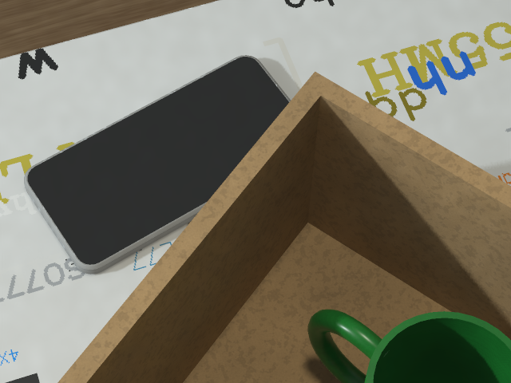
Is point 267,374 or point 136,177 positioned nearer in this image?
point 267,374

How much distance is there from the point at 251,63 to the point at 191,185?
0.264 feet

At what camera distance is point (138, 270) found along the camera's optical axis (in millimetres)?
682

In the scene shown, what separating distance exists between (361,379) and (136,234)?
5.38 inches

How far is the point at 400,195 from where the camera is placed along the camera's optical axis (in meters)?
0.615

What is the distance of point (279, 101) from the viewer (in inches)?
28.41

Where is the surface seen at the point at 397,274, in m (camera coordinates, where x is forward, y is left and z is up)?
(0.676, -0.069, -0.040)

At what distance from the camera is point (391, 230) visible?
645 millimetres

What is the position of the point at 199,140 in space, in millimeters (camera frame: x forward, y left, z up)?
(709, 29, 26)

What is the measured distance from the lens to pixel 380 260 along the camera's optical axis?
67.6 cm

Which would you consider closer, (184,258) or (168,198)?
(184,258)

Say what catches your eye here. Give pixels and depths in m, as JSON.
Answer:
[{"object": "phone", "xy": [153, 164], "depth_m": 0.702}]

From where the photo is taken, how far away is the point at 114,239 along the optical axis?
0.681 metres

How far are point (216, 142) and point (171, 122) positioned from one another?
2.7 cm

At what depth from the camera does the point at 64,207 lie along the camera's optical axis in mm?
690

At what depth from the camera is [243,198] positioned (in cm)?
57.5

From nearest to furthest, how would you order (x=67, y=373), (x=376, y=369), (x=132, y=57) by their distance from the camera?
(x=67, y=373) < (x=376, y=369) < (x=132, y=57)

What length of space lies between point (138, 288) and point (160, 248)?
0.469 feet
